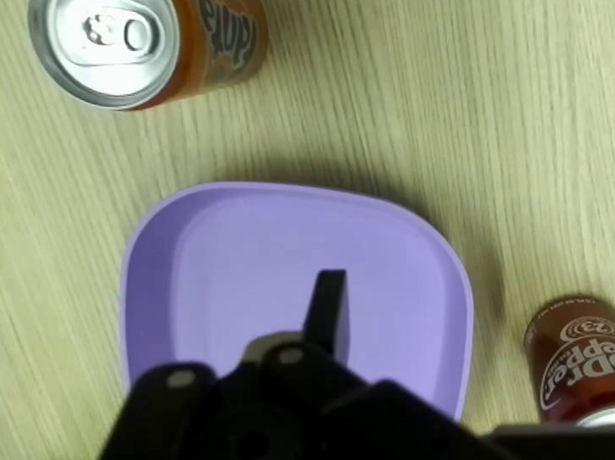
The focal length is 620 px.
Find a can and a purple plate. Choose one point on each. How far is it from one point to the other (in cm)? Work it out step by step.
Can: pixel (145, 19), depth ≈ 20.9 cm
Purple plate: pixel (236, 242), depth ≈ 33.9 cm
Offset in the image plane ≈ 8.0 cm
Depth offset = 33.9 − 20.9 = 13.0 cm
Distance = √(offset in the image plane² + depth offset²) = √(8.0² + 13.0²) = 15.3 cm
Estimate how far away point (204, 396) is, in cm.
10.2
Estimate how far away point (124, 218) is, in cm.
34.3
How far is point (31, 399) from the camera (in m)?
0.38
